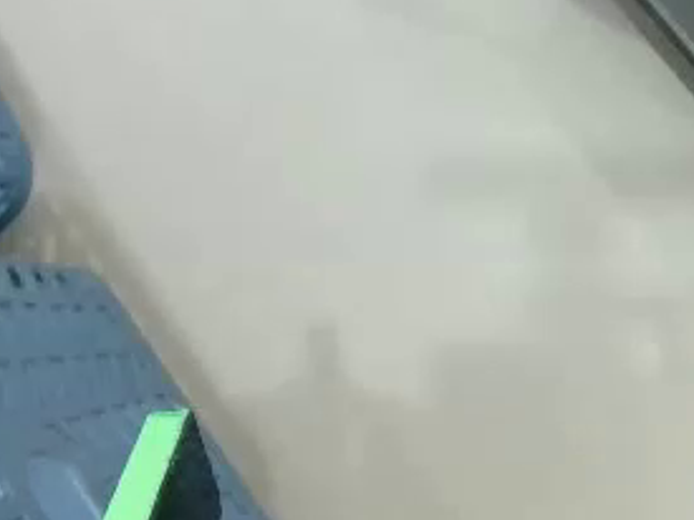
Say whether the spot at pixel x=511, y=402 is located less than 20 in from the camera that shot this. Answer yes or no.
Yes.
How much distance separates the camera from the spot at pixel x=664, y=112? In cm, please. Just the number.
23.3
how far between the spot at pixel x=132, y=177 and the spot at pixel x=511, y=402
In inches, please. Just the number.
5.1
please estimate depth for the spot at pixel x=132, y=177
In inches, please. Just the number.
10.7
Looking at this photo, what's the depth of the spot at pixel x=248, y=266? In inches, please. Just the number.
10.4
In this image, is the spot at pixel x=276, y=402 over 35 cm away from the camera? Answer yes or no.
No.
